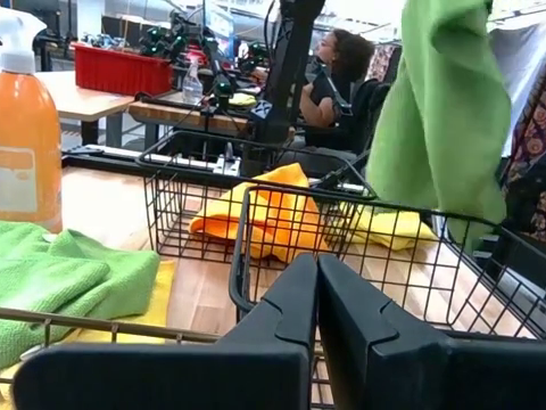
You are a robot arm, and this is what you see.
**Tell me the distance between the camera and the spot at x=530, y=120.**
Estimated at 100.3 inches.

**Say the depth of the spot at x=221, y=203.**
Estimated at 21.3 inches.

**In this picture, how far from the camera is the spot at x=299, y=281?**
Estimated at 3.3 inches.

**Based on this photo, what's the distance between the spot at x=530, y=120 and the spot at x=485, y=289?**
104.2 inches

**I'm checking: the spot at x=279, y=313 further than 1 inch from the camera? True or false?**
True

**Let me check the distance from the spot at x=322, y=289 to the spot at x=279, y=313.**
0.9 inches or so.

**How far is the spot at x=131, y=82 from where the picture was taken?**
I'd estimate 84.7 inches.

**Depth of the spot at x=485, y=289 from the viewer?**
Around 20.3 inches.

